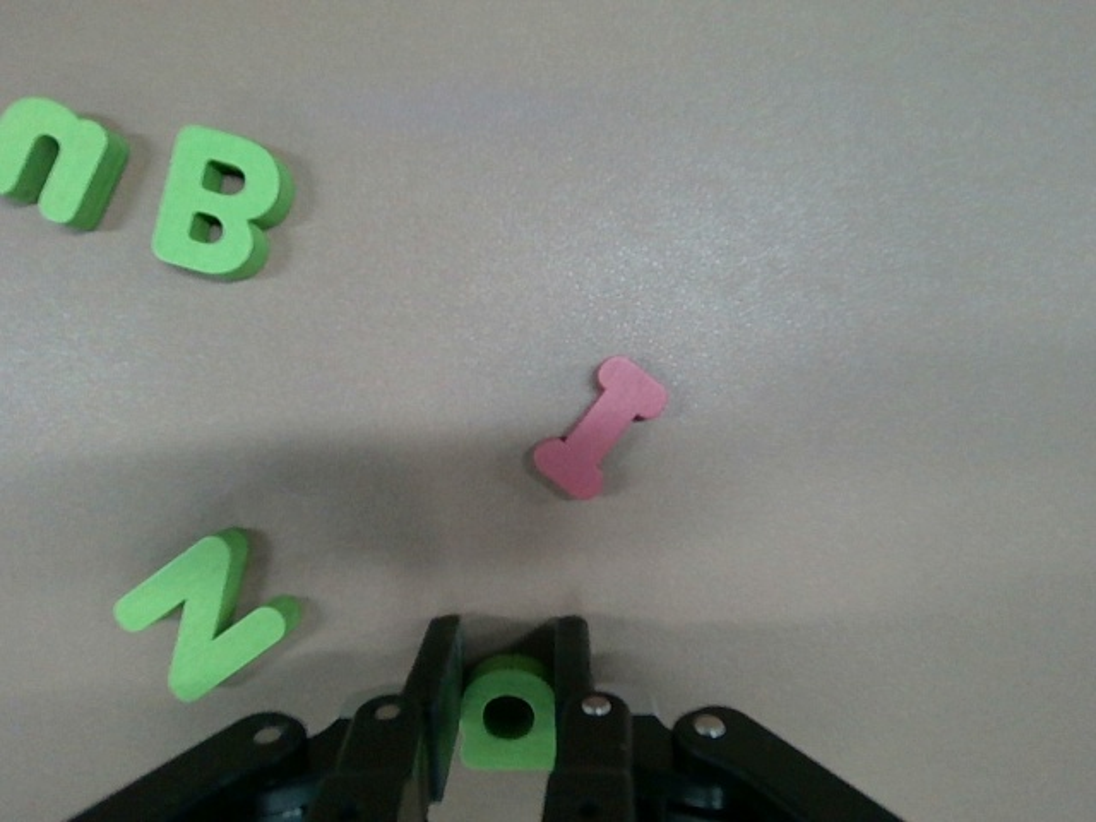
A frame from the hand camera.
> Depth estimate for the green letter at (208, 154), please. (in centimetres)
Approx. 14.5 cm.
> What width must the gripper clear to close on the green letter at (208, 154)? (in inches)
Approx. 1.0 in.
